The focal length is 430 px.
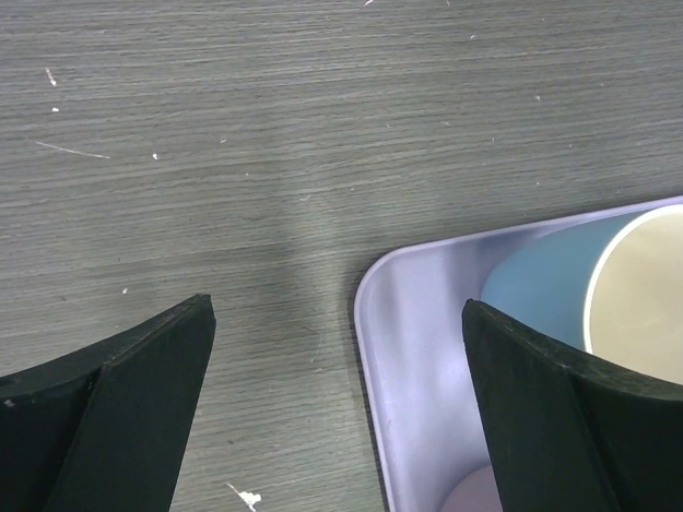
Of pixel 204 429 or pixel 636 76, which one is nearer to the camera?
pixel 204 429

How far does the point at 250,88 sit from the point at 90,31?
89 millimetres

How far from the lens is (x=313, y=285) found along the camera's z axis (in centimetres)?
23.3

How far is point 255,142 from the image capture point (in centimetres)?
23.4

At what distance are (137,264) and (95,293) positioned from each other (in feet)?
0.082

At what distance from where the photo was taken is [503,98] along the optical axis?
0.254 meters

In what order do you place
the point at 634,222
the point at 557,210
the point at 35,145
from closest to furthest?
the point at 634,222
the point at 35,145
the point at 557,210

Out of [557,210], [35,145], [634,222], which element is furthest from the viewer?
[557,210]

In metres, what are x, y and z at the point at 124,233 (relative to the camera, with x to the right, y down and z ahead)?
(-0.113, -0.012, 0.222)

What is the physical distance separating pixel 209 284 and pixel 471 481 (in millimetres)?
177

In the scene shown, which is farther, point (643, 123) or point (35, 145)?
point (643, 123)

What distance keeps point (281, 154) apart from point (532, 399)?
0.183 metres

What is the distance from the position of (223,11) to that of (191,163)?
0.288ft

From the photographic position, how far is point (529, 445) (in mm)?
96

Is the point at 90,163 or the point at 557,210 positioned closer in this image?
the point at 90,163

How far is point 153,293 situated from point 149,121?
0.300ft

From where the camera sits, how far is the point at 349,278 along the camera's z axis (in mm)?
236

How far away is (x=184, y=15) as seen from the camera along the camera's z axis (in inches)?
9.16

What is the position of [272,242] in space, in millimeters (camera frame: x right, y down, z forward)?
(-37, -7, 232)

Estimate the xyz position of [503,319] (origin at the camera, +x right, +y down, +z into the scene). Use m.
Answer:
(0.045, 0.018, 0.119)

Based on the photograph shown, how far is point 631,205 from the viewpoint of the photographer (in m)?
0.259

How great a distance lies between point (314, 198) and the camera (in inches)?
9.30

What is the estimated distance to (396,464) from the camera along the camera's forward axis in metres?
0.232
